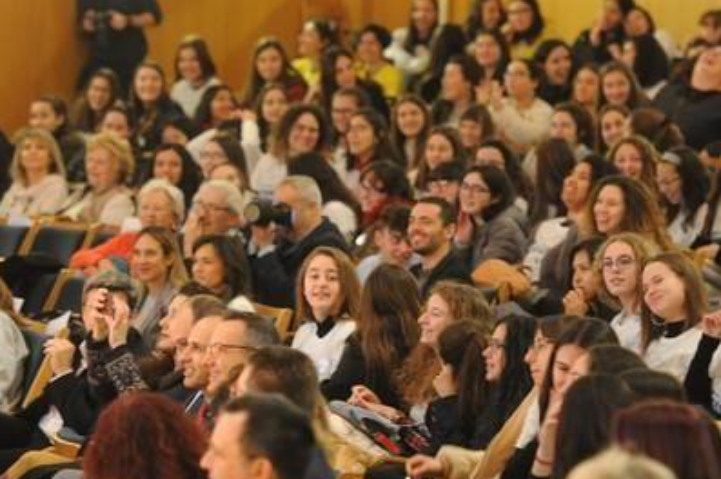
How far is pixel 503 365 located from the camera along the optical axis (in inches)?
379

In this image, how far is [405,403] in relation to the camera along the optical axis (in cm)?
1050

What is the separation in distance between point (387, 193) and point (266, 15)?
8689 millimetres

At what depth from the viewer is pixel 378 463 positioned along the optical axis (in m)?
9.29

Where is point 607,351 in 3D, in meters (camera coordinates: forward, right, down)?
(8.21, 0.60, 0.27)

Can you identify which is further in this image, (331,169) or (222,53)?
(222,53)

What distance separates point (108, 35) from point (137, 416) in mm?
13460

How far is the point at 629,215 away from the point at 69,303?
2.29 metres

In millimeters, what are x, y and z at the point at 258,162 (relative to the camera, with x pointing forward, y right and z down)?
(16535, -497, -377)

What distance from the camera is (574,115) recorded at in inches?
620

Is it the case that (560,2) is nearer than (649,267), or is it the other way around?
(649,267)

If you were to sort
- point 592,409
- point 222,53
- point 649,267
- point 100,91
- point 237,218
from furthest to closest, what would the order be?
point 222,53 > point 100,91 > point 237,218 > point 649,267 > point 592,409

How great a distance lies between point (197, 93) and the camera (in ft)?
63.0

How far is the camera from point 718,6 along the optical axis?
847 inches

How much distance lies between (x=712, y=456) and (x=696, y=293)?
3580 millimetres

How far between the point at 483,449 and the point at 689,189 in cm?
416

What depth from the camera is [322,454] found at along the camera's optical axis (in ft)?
24.7

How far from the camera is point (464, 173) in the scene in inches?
546

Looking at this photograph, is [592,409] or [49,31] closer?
[592,409]

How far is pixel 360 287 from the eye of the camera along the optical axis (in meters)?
11.4

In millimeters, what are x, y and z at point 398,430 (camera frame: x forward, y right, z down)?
(9853, 111, 558)

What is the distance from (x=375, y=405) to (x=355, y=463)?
941mm

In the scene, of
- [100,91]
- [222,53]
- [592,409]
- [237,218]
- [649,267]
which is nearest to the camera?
[592,409]
